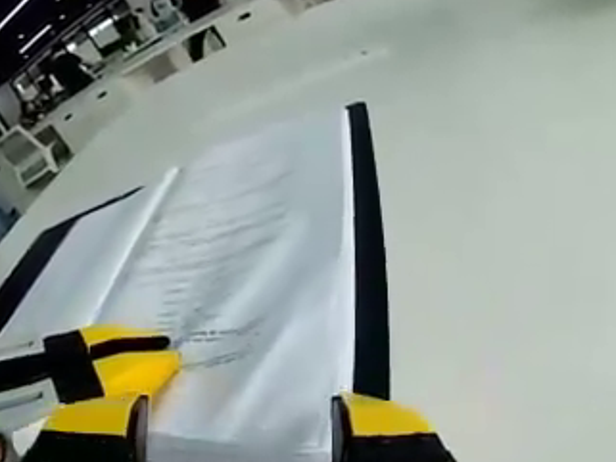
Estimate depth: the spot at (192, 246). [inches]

10.8 inches

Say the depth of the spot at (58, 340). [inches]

7.2 inches

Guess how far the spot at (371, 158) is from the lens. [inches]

11.2 inches

